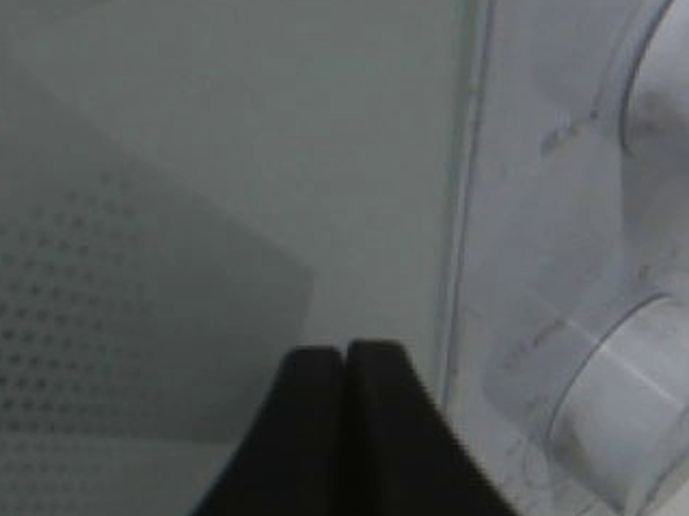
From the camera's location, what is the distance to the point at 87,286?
9.8cm

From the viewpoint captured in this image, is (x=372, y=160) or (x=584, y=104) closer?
(x=372, y=160)

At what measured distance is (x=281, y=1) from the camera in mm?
96

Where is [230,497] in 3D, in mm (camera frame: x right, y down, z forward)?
(-9, 19, 88)

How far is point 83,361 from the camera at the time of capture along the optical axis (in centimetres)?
10.3

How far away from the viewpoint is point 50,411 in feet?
0.340

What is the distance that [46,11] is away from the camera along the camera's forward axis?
80mm

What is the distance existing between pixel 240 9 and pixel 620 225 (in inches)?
3.60

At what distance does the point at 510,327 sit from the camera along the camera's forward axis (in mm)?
162

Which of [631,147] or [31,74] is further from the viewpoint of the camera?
[631,147]

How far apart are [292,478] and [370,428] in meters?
0.010

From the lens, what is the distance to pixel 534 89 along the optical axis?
0.428ft

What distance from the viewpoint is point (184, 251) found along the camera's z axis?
0.344ft

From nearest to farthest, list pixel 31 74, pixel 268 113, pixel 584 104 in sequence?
pixel 31 74, pixel 268 113, pixel 584 104

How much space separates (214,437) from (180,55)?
0.050m

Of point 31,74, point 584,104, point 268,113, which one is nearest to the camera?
point 31,74

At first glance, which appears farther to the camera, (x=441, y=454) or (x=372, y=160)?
(x=372, y=160)

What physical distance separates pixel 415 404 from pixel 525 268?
0.057 meters

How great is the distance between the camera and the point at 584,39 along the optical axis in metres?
0.131

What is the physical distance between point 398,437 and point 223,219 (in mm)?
28

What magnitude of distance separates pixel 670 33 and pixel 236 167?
0.214 feet

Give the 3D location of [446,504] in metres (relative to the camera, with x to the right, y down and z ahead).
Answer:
(0.008, 0.019, 0.087)

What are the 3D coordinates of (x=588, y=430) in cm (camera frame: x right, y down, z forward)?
(4.1, 2.9, 18.6)
